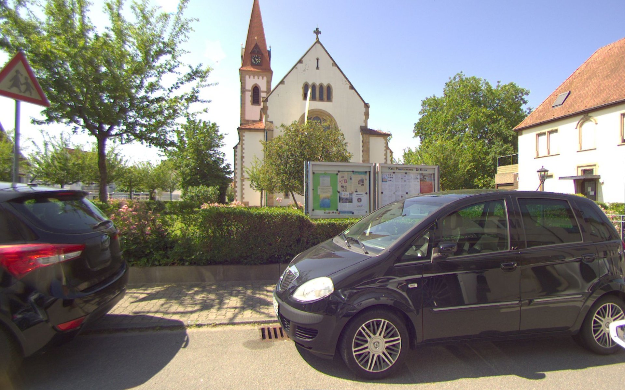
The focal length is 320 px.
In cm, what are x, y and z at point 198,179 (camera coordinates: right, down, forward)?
(-1435, -209, 3936)

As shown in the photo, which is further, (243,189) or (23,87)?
(243,189)

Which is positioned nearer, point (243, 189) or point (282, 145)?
point (282, 145)

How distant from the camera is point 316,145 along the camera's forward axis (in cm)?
1771

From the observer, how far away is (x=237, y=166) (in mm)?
35423

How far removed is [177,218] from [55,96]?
123 inches

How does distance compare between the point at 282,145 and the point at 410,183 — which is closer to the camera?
the point at 410,183

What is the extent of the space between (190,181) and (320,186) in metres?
36.3

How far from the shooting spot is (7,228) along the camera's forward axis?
8.50ft

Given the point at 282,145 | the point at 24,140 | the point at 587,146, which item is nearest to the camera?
the point at 282,145

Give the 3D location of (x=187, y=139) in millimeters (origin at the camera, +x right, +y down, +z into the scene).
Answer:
(-15013, -6588, 37878)

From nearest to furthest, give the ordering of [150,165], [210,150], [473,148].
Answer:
[150,165], [210,150], [473,148]

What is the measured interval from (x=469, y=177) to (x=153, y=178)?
38.2 metres

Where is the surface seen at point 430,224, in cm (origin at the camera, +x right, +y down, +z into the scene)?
(108, 24, 300)

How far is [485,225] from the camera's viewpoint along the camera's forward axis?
3.52 m

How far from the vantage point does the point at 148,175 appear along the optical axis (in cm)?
2944

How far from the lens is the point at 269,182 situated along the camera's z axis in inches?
589

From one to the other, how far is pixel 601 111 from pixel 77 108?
95.5 feet

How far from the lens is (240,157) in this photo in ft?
116

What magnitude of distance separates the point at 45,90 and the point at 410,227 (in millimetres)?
6536

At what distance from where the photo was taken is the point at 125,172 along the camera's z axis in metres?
27.3

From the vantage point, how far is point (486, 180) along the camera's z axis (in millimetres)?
41274

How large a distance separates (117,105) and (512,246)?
6.56 metres
